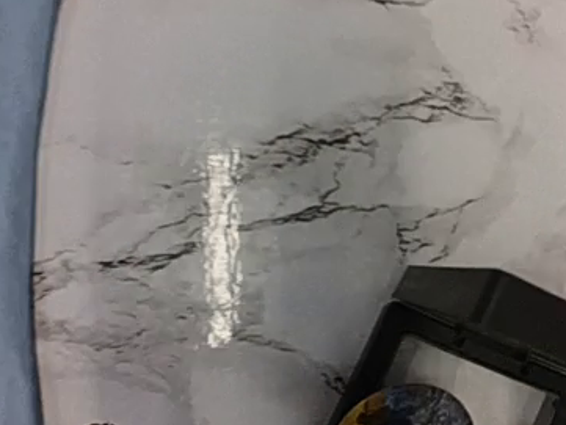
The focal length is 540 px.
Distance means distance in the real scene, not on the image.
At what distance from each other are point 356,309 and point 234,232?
4.2 cm

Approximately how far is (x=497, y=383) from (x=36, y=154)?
6.30 inches

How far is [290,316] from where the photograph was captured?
0.15 metres

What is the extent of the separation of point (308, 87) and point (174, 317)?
0.08 m

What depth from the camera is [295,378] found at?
0.501ft

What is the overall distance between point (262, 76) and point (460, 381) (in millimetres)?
111

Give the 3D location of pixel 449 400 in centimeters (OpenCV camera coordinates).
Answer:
(4.5, 5.2, 13.8)

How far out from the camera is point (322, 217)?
0.16 metres

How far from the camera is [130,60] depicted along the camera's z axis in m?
0.16

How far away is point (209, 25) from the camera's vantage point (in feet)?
0.54

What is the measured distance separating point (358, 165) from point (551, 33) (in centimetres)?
8.7

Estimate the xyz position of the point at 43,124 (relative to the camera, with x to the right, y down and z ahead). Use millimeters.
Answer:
(-77, -27, 160)

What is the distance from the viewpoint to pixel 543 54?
166 millimetres

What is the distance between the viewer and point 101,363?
15.2 cm

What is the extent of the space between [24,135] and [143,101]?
0.134 feet

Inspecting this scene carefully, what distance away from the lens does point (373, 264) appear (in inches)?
6.17

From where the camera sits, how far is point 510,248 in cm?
15.8

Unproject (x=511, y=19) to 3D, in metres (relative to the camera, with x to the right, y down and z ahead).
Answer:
(0.078, -0.067, 0.167)
